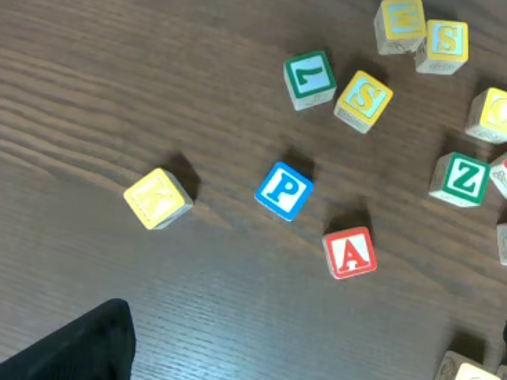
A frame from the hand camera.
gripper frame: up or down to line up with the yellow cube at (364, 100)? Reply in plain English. For pointing at the yellow cube at (364, 100), the required vertical shift in the gripper's frame is down.
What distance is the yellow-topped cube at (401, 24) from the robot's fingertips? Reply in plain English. Measured at the fingertips, my distance to the yellow-topped cube at (401, 24) is 273 millimetres.
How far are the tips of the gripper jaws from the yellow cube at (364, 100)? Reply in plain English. From the end effector fingertips to the yellow cube at (364, 100) it is 236 millimetres.
